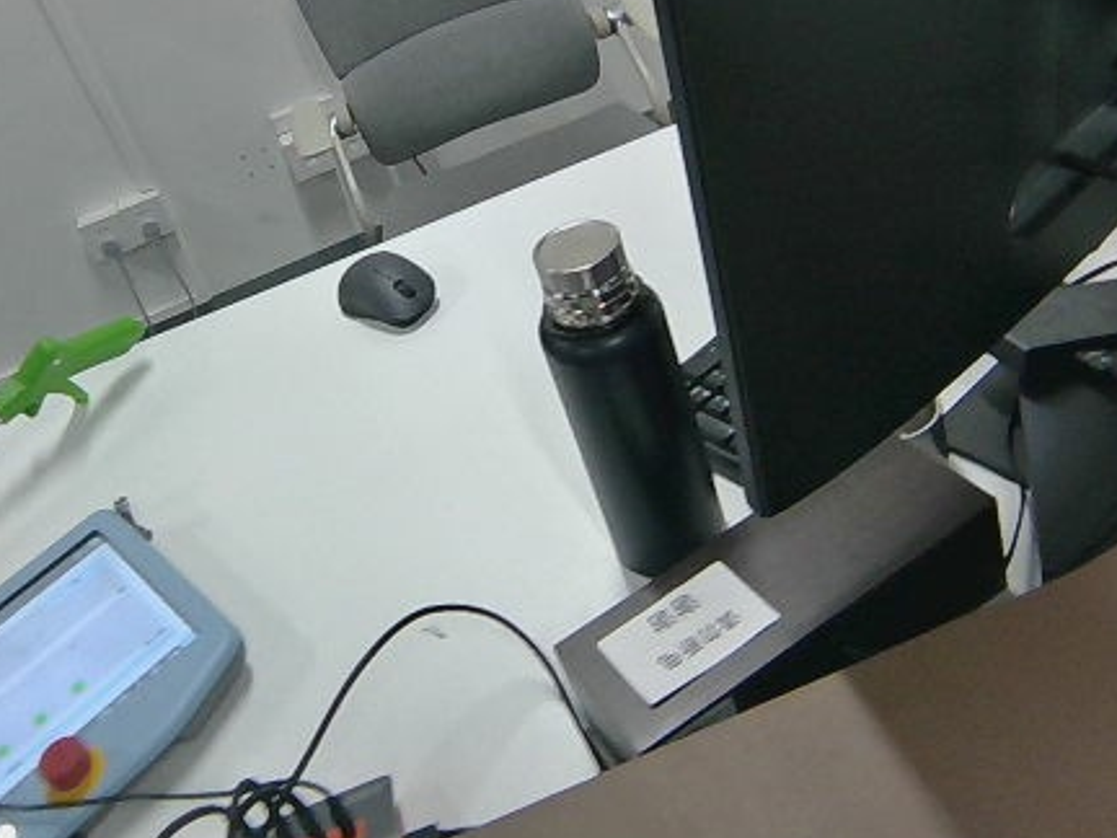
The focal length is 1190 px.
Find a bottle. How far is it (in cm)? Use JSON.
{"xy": [603, 327], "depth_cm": 62.7}
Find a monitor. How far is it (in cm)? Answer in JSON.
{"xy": [932, 86], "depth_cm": 49.7}
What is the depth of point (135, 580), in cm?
82.0
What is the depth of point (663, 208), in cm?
104.6
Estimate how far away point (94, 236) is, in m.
2.35
